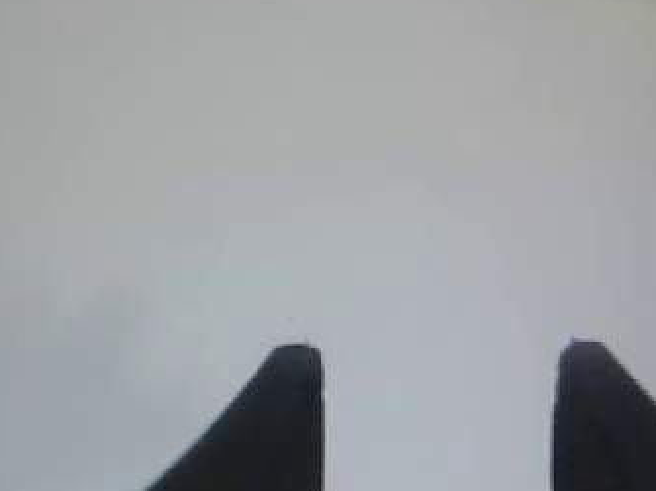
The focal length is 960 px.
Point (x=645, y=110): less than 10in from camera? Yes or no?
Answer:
no
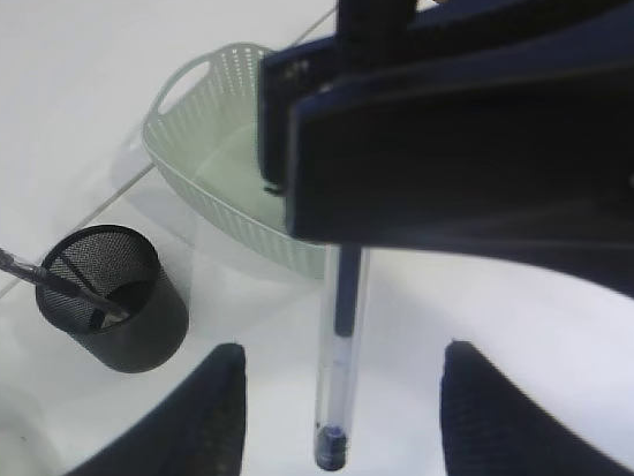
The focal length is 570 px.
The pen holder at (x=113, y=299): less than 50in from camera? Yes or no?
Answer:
yes
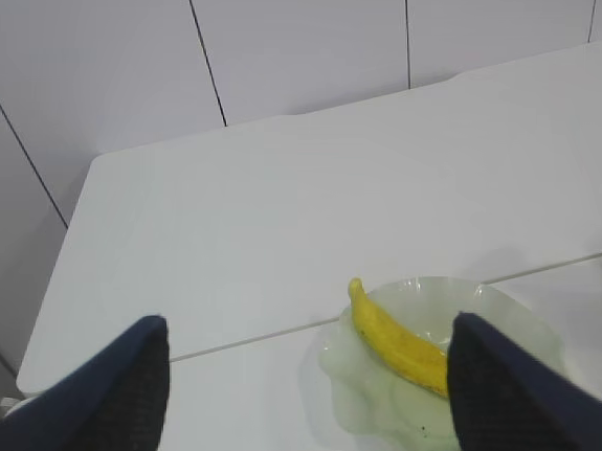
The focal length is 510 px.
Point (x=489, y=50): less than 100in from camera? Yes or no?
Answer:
yes
